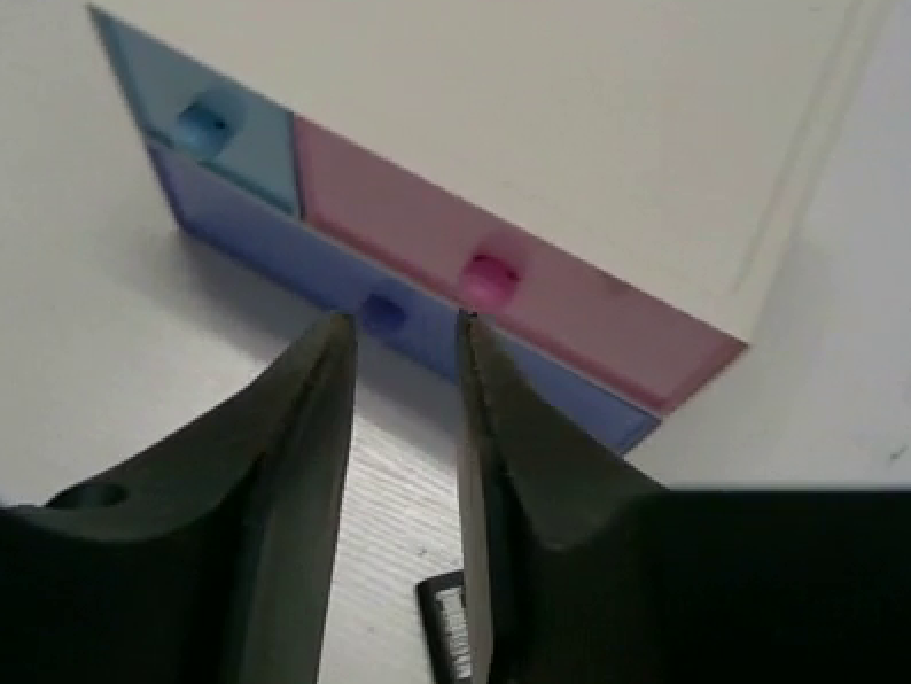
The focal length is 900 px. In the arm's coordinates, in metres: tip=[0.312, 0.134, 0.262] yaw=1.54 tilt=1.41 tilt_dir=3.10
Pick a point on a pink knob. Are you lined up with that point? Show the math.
Pink knob: at (489, 281)
Spot straight below the gripper: (380, 579)
Error right in the image ≈ 0.030 m
Error up in the image ≈ 0.072 m
Image right, in the arm's axes = (cos(yaw), sin(yaw)) = (cos(1.54), sin(1.54)) = (0.031, 1.000)
Image up, in the arm's axes = (-sin(yaw), cos(yaw)) = (-1.000, 0.031)
Move = error right × image right + error up × image up = 0.030 × (0.031, 1.000) + 0.072 × (-1.000, 0.031) = (-0.071, 0.032) m
New position = tip + move = (0.312, 0.134) + (-0.071, 0.032) = (0.241, 0.166) m
Length of the move = √((-0.071)² + 0.032²) = 0.078 m
Lined up (within 0.02 m)? 0.078 ≥ 0.02, so no
